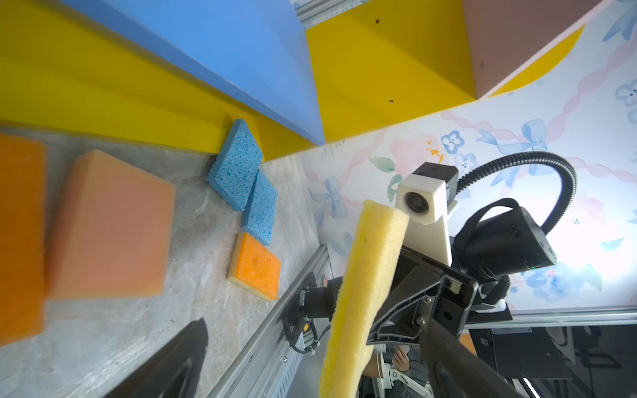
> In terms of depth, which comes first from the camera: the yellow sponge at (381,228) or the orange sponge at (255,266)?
the yellow sponge
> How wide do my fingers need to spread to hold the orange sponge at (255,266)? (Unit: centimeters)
about 7.0 cm
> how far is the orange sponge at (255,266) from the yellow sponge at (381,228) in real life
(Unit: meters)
about 0.277 m
